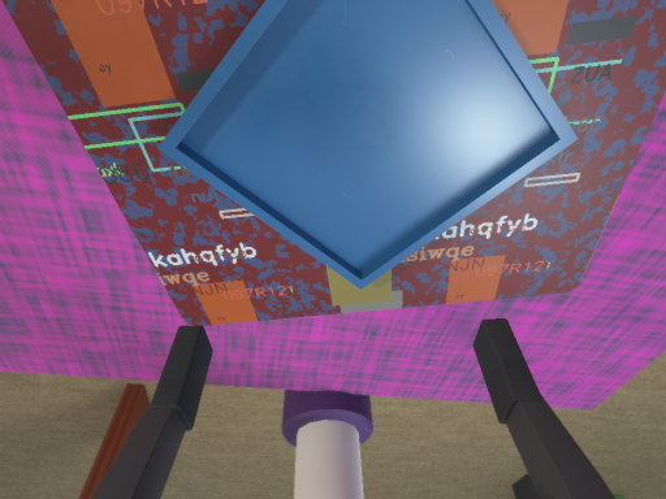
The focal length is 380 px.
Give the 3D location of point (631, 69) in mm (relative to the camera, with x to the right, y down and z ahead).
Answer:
(139, -84, 178)

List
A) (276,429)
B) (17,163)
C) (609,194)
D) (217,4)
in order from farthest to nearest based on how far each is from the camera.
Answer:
(276,429), (609,194), (17,163), (217,4)

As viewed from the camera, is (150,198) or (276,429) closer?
(150,198)

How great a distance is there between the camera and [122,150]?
0.647 ft

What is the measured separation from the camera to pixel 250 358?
0.321 meters

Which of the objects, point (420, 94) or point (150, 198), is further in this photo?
point (150, 198)

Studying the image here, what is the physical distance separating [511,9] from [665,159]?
0.129m

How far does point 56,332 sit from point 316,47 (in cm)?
28.5

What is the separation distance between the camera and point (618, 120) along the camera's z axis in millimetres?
194

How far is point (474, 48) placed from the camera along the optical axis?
6.60 inches

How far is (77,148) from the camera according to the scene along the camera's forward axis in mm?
197

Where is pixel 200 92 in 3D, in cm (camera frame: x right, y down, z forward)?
(-5.9, -7.0, 16.9)

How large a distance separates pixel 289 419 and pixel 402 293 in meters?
0.176

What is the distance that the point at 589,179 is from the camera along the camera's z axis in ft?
0.709

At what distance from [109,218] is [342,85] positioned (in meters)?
0.157

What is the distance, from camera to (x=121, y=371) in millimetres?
329

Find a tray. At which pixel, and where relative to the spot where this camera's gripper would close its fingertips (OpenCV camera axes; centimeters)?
(368,124), offset (1.4, -9.5, 4.2)

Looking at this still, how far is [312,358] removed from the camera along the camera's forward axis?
324 millimetres
